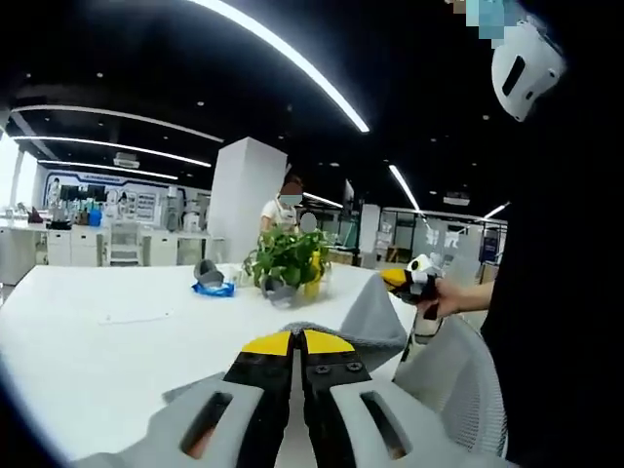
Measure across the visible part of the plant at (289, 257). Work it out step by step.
Actual size ≈ 36.2 cm
Opposite edges: (248, 255), (327, 259)
Apparent size = √((327 − 248)² + (259 − 255)²) = 79 px
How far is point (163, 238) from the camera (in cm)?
232.3
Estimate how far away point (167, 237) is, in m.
2.37
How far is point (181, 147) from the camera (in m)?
3.90
